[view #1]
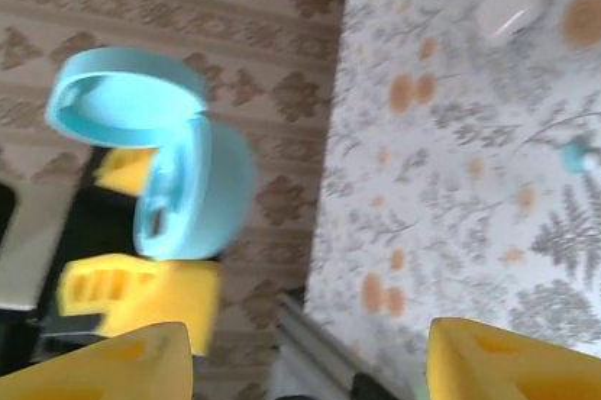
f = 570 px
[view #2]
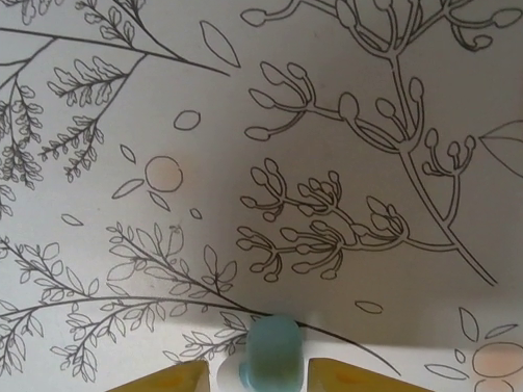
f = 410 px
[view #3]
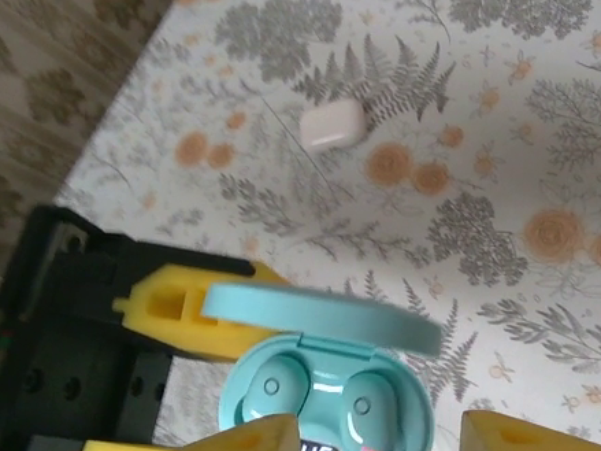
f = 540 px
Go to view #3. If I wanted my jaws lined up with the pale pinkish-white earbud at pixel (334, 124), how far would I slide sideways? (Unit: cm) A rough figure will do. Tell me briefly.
I'd say 3 centimeters to the left.

